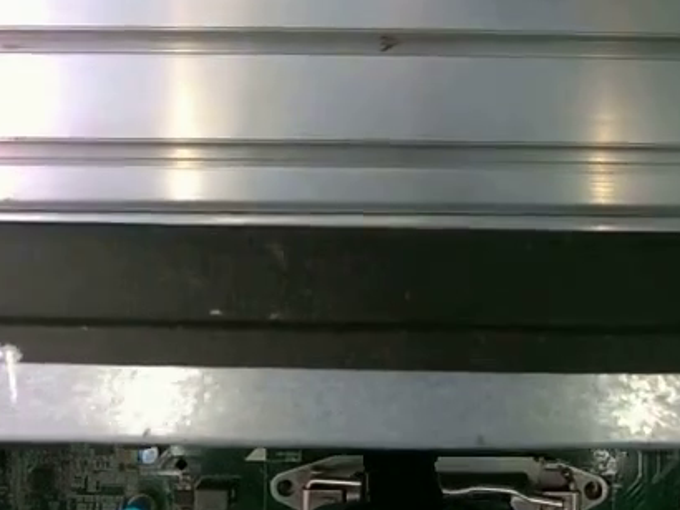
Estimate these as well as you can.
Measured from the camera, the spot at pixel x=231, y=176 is 23.3 cm away.
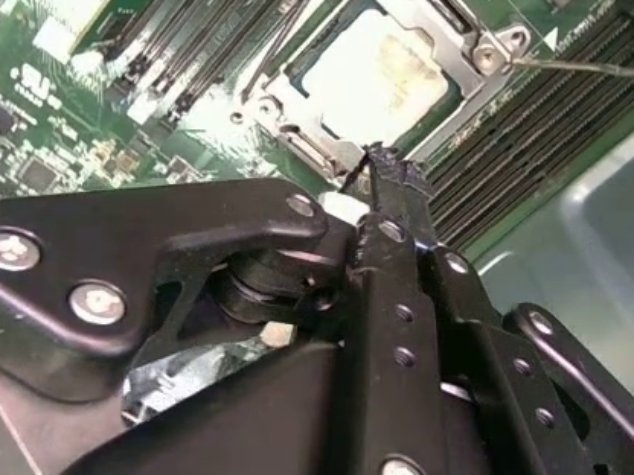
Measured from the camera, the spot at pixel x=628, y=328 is 18.5 cm away.
